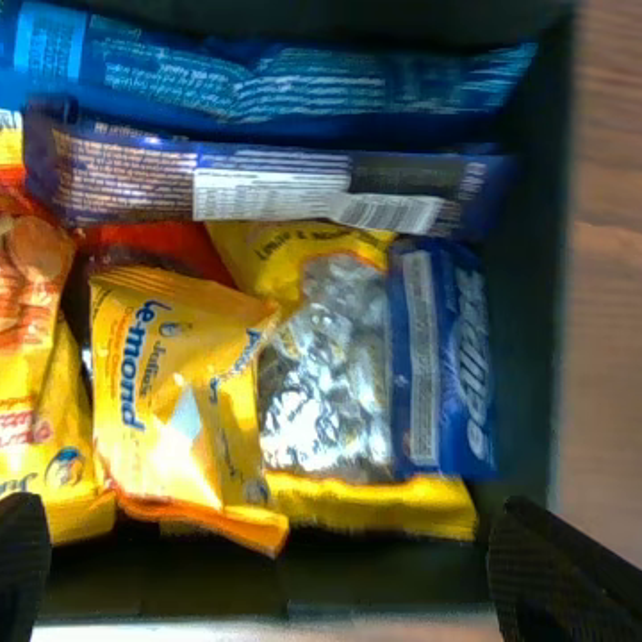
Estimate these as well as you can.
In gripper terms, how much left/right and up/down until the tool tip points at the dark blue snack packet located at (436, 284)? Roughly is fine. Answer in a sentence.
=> For a straight-on approach to the dark blue snack packet located at (436, 284), shift the end effector 6 cm right and 0 cm up.
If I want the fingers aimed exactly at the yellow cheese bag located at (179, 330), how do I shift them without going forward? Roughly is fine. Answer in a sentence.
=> The in-plane displacement between the gripper axis and the yellow cheese bag located at (179, 330) amounts to 2 cm left and 0 cm up.
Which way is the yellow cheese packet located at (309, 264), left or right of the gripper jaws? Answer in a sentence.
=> Compared with the jaws, the yellow cheese packet located at (309, 264) is off to the right.
